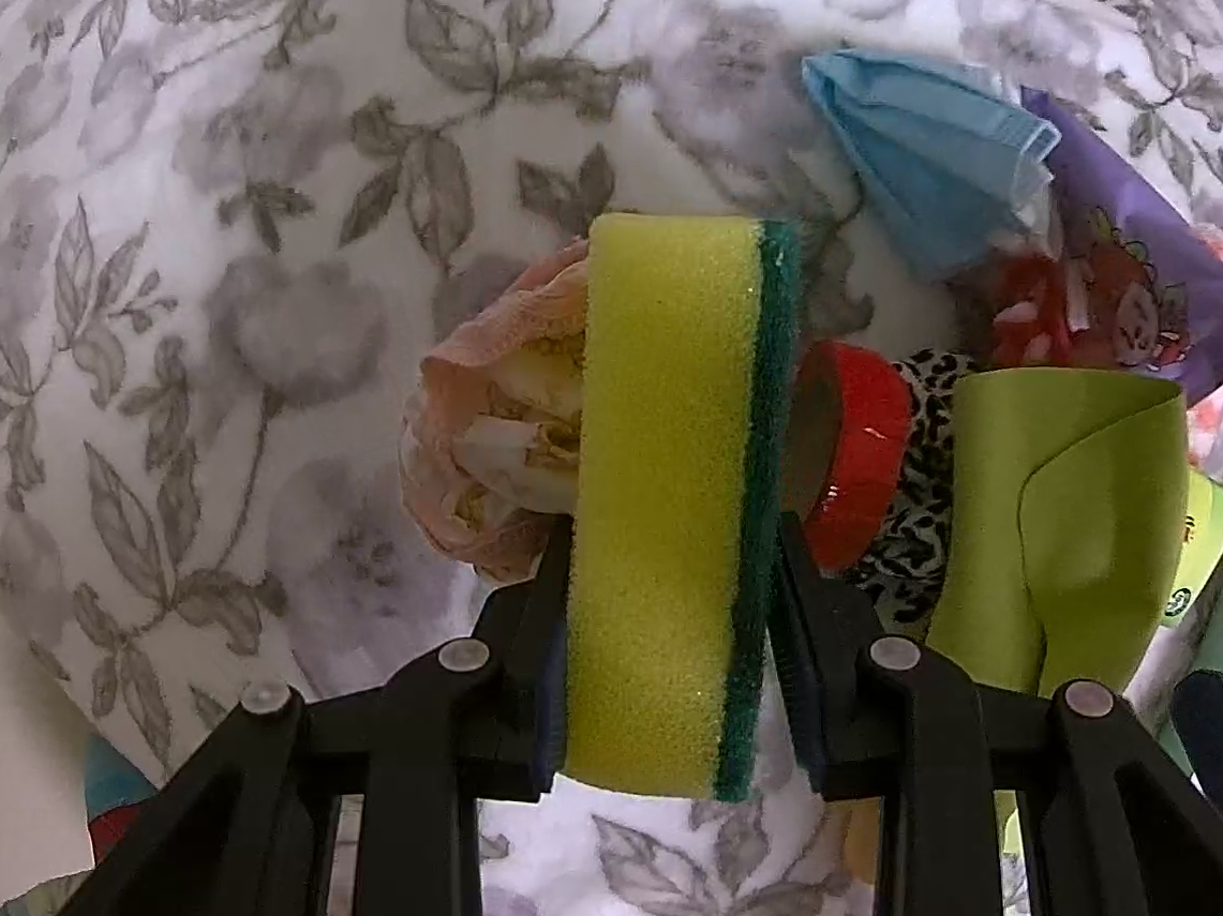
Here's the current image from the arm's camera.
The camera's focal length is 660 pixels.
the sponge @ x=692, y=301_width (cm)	2.7
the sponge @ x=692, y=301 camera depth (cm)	8.8
